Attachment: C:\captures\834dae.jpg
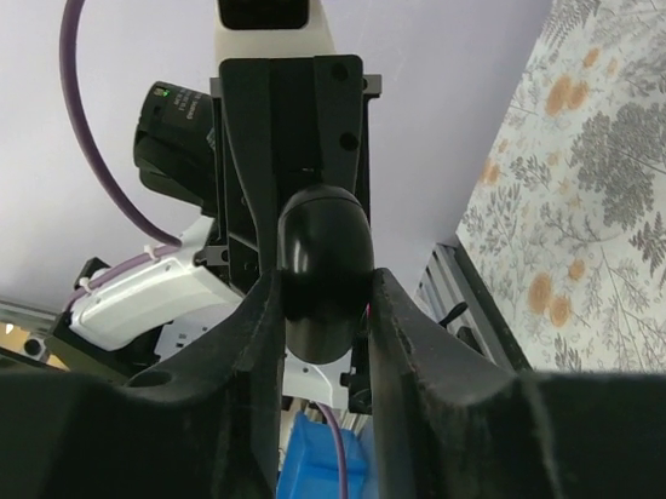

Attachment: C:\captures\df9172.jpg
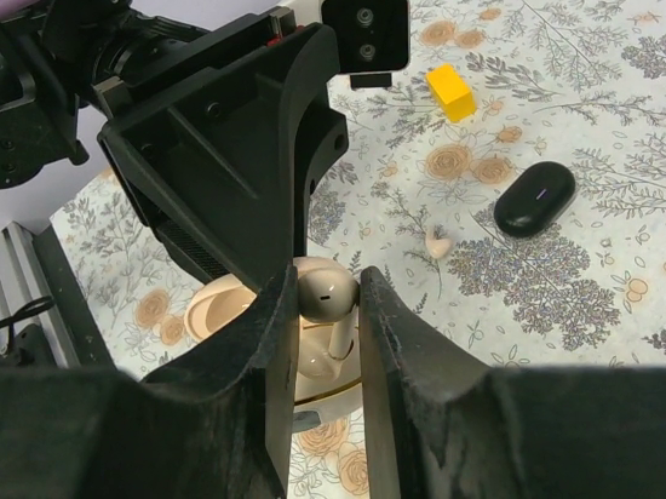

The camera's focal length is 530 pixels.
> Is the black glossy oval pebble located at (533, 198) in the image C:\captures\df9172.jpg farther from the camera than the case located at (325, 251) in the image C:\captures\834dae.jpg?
yes
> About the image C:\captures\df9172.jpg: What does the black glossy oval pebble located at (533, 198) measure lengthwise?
about 0.066 meters
